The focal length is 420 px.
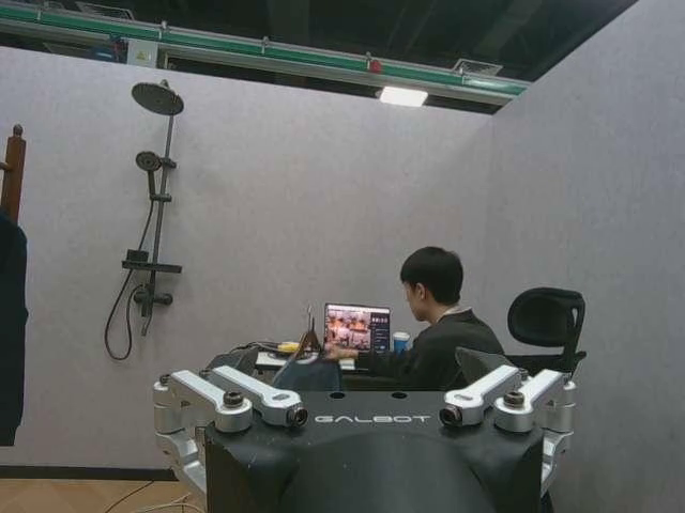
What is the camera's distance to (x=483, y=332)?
50.94 inches

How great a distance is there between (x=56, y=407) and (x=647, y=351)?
2.60 meters

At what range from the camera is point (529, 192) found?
6.680 feet

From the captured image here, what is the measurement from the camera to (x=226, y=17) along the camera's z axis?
4.90m

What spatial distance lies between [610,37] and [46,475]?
3.20 metres

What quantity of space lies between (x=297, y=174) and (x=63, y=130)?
4.085 feet

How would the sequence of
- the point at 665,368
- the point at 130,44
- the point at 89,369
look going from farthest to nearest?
the point at 130,44, the point at 89,369, the point at 665,368

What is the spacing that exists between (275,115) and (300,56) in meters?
2.01

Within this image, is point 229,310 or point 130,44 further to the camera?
point 130,44

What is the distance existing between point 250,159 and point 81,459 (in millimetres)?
1789

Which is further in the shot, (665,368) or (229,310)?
(229,310)

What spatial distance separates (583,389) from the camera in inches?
61.01

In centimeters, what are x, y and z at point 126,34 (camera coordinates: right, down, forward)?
(-194.0, -206.2, 380.4)

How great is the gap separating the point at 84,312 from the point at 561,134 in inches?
97.01

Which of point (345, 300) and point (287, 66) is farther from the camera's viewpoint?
point (287, 66)

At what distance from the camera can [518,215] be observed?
83.44 inches

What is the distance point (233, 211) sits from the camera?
7.490 feet

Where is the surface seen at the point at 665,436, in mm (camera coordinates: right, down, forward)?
(967, 527, 1238)

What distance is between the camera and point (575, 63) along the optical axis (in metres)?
1.77

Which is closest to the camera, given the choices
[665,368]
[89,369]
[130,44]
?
[665,368]

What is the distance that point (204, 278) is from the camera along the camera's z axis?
2247 millimetres

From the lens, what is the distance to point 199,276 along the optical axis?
224.5 cm

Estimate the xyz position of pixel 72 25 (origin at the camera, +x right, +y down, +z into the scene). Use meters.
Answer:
(-2.393, -2.109, 3.734)
